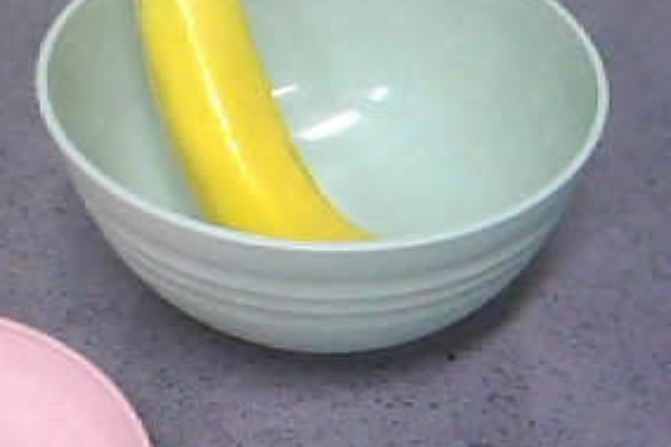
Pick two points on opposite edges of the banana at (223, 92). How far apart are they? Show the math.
Physical span ≈ 4.0 cm
Edges: (165, 124), (263, 72)
Apparent span = sqrt((263 - 165)^2 + (124 - 72)^2) = 111 px
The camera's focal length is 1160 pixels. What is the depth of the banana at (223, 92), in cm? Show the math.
Distance = focal length * physical span / apparent span = 1160 * 4.0 / 111 = 41.8 cm
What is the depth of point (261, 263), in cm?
33.8
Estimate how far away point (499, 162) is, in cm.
46.5
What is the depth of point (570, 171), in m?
0.368
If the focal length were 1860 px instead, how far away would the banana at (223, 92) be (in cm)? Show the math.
Distance = focal length * physical span / apparent span = 1860 * 4.0 / 111 = 67.0 cm
